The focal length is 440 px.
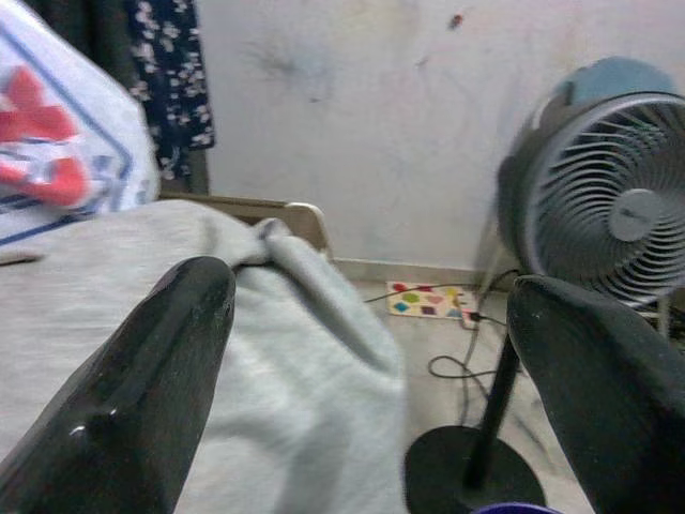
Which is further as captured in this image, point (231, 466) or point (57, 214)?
point (57, 214)

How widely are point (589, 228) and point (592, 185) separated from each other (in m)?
0.05

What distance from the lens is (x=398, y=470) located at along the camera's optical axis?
0.714 feet

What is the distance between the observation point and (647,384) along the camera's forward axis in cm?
6.1

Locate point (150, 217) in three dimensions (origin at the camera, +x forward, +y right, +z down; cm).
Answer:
(20.1, -9.0, -1.8)

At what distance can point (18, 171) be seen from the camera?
0.644ft

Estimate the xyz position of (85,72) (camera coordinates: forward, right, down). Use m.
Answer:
(0.293, -0.175, -0.124)

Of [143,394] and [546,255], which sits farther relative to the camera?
[546,255]

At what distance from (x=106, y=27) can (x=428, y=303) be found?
1106 millimetres

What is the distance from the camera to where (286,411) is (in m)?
0.17

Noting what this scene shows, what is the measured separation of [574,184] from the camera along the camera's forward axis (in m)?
0.50

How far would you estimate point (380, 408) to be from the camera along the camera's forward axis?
20.8cm

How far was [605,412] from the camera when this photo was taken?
0.227 feet

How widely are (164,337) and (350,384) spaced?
144 mm

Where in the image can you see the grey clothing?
[289,364]

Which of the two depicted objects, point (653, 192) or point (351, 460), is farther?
point (653, 192)

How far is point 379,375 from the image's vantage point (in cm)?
21.7

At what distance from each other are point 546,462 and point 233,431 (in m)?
1.01
